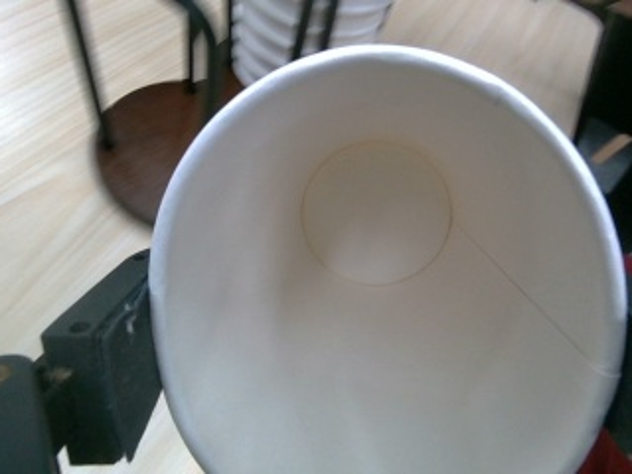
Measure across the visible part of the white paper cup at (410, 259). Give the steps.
Physical span ≈ 7.9 cm
Edge pixels: (151, 259), (621, 259)
Span in pixels = 621 - 151 = 470 px
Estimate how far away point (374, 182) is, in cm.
13.7
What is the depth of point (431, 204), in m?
0.139
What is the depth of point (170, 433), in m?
0.177
